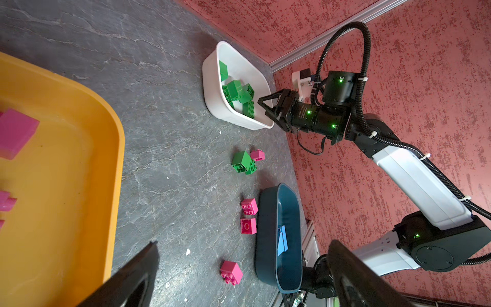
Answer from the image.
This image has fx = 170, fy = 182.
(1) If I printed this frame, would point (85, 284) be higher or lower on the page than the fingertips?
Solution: Point (85, 284) is lower in the frame.
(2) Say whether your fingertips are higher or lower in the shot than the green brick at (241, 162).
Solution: In the shot, the fingertips appear lower than the green brick at (241, 162).
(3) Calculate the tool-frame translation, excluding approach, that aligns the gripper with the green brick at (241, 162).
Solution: Move 0.1 cm left and 11.8 cm down.
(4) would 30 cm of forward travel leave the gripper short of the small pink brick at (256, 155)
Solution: Yes
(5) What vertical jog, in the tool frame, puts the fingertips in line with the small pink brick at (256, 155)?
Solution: It's 14.2 cm down in the gripper's frame.
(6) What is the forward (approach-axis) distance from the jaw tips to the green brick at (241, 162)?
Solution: 29.9 cm.
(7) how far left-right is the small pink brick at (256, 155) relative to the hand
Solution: That's 4.3 cm right.
